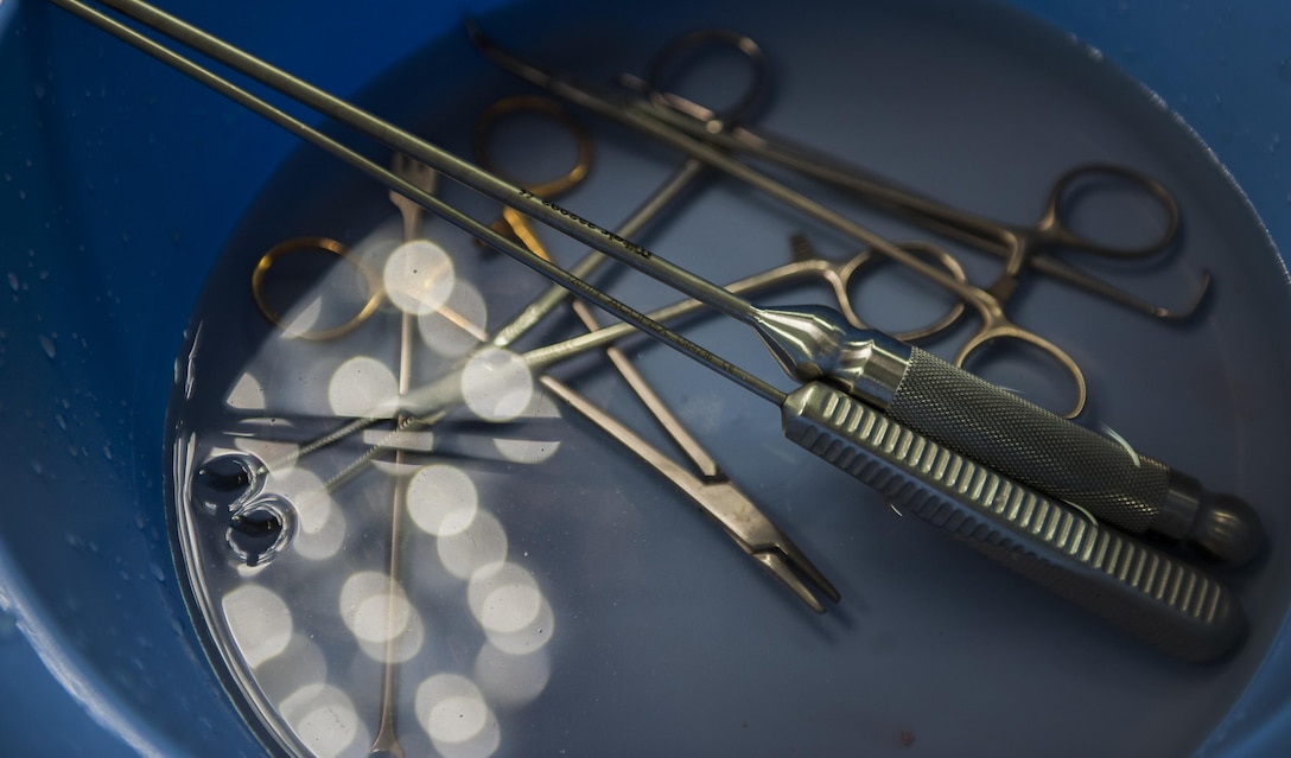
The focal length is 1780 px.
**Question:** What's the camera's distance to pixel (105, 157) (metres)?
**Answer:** around 0.385m

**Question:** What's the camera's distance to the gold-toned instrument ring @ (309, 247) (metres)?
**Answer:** around 0.409m

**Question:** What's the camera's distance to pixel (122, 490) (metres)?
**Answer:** around 0.376m

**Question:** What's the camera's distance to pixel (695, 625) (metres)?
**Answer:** around 0.375m

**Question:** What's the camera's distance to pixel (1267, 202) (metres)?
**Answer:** around 0.403m

